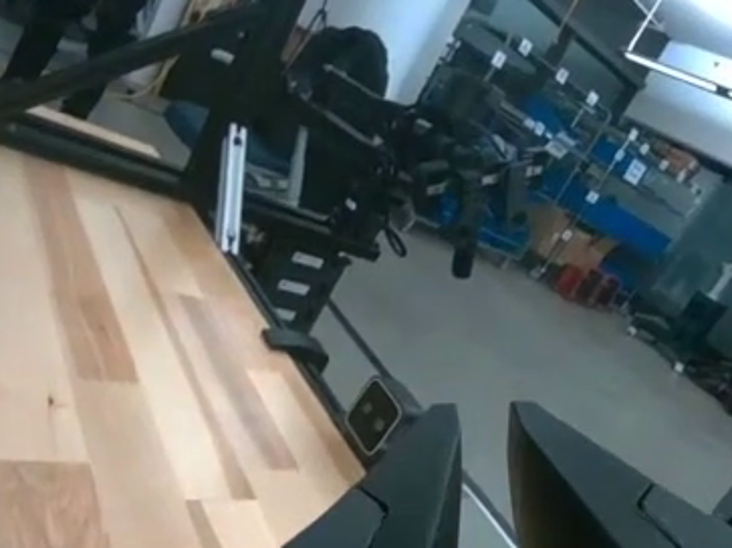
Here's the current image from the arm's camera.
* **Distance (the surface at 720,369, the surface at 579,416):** 1.813 m
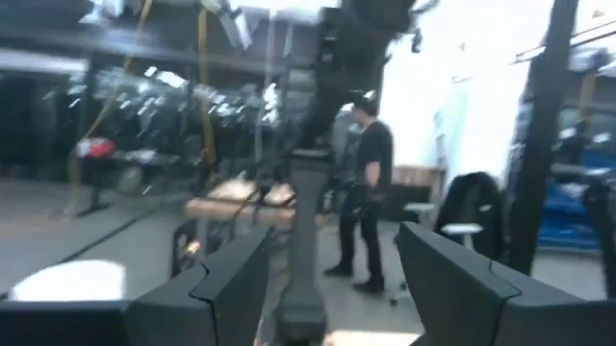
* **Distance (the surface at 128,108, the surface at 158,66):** 0.731 m
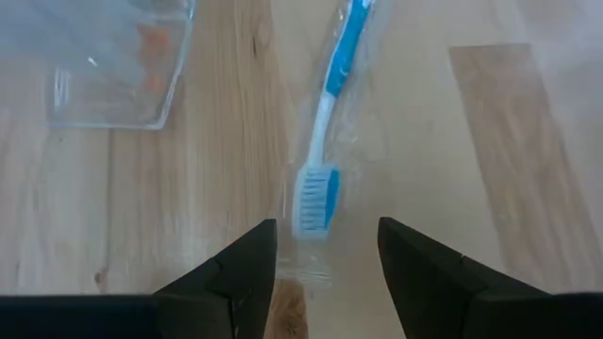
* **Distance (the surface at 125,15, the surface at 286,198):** 0.119 m
